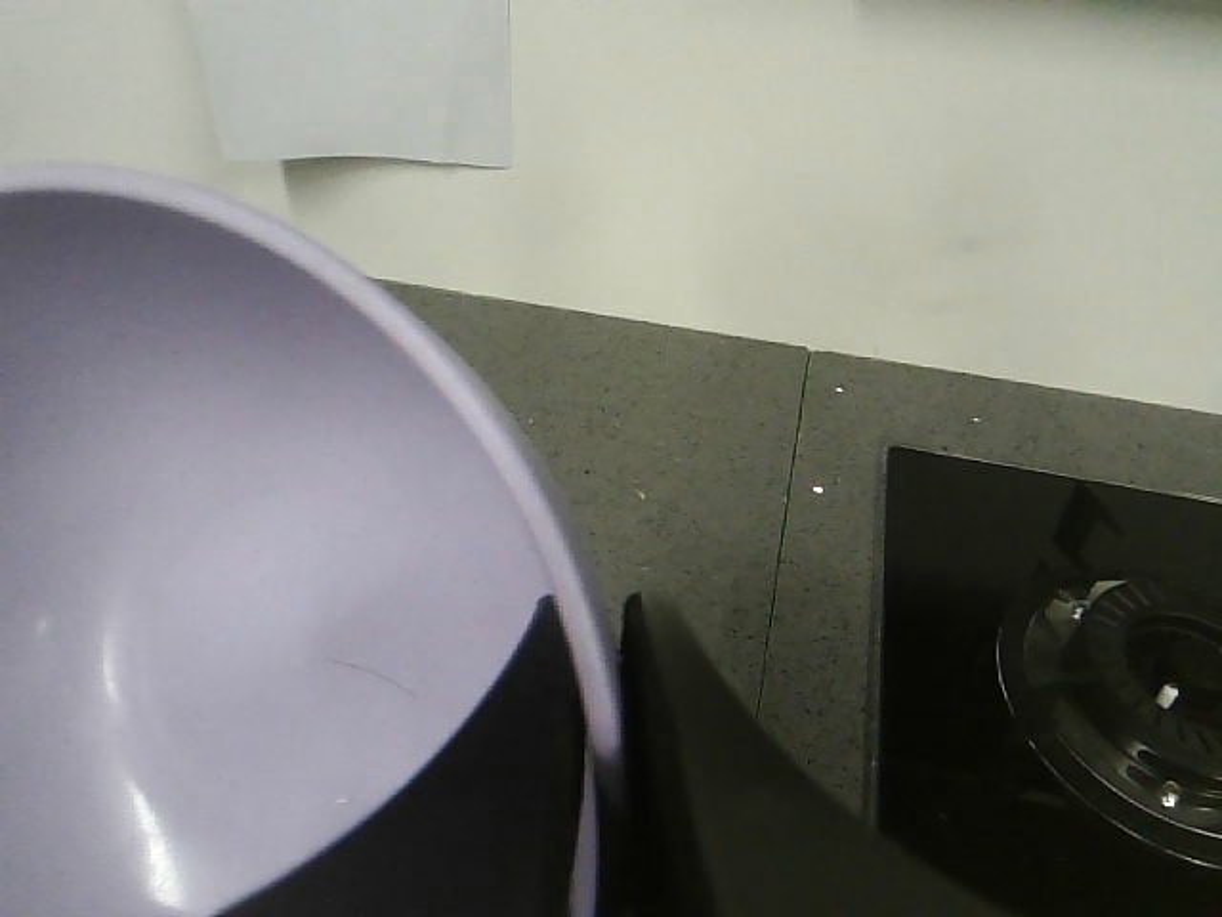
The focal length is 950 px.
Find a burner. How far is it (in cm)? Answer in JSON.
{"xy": [1110, 663], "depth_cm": 46.6}
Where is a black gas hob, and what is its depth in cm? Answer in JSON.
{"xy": [1051, 725], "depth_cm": 46.5}
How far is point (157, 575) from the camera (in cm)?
16.3
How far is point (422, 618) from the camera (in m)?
0.152
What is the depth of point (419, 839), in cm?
6.7
